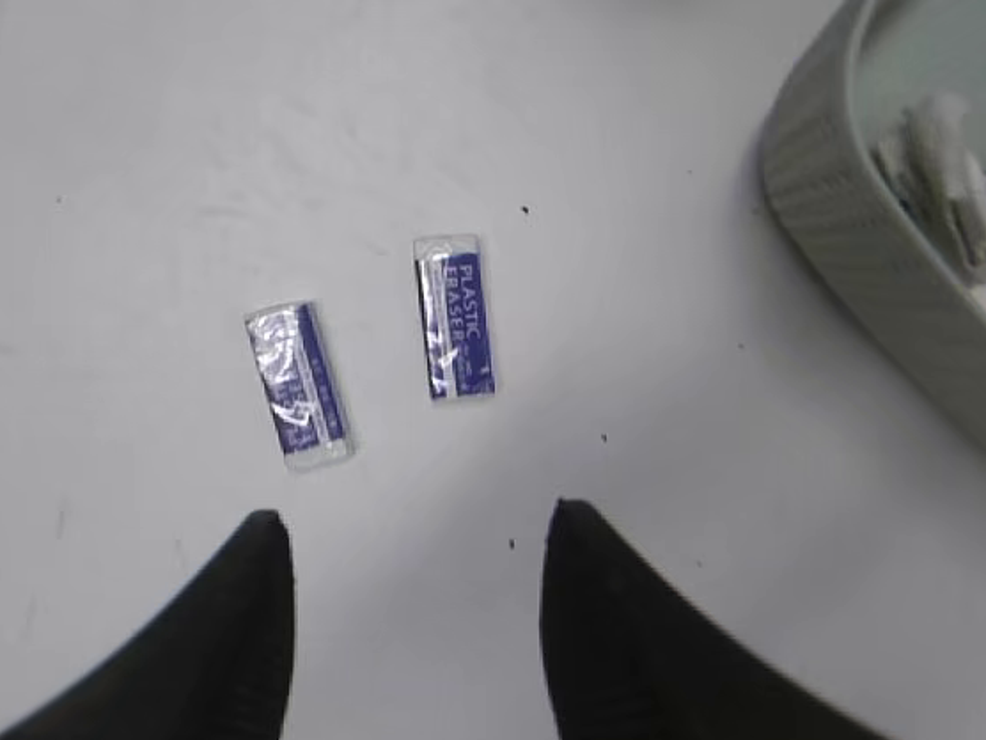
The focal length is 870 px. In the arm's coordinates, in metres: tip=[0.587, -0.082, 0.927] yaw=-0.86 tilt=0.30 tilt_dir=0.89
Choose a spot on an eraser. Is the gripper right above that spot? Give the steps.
Eraser: pixel (304, 398)
Spot straight below the gripper: (435, 410)
Error right in the picture: about -0.039 m
Error up in the picture: about 0.005 m
Picture right, in the arm's axes = (cos(yaw), sin(yaw)) = (cos(-0.86), sin(-0.86)) = (0.652, -0.758)
Picture up, in the arm's axes = (-sin(yaw), cos(yaw)) = (0.758, 0.652)
Move = error right * picture right + error up * picture up = -0.039 * (0.652, -0.758) + 0.005 * (0.758, 0.652) = (-0.022, 0.033) m
Target = tip + move = (0.587, -0.082) + (-0.022, 0.033) = (0.565, -0.049) m
Distance to move = sqrt((-0.022)^2 + 0.033^2) = 0.040 m
Lined up (within 0.02 m)? 0.040 >= 0.02, so no
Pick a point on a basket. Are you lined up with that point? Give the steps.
Basket: pixel (882, 54)
Spot straight below the gripper: (435, 410)
Error right in the picture: about 0.130 m
Error up in the picture: about 0.105 m
Picture right, in the arm's axes = (cos(yaw), sin(yaw)) = (cos(-0.86), sin(-0.86)) = (0.652, -0.758)
Picture up, in the arm's axes = (-sin(yaw), cos(yaw)) = (0.758, 0.652)
Move = error right * picture right + error up * picture up = 0.130 * (0.652, -0.758) + 0.105 * (0.758, 0.652) = (0.164, -0.030) m
Target = tip + move = (0.587, -0.082) + (0.164, -0.030) = (0.751, -0.112) m
Distance to move = sqrt(0.164^2 + (-0.030)^2) = 0.167 m
Lined up (within 0.02 m)? 0.167 >= 0.02, so no
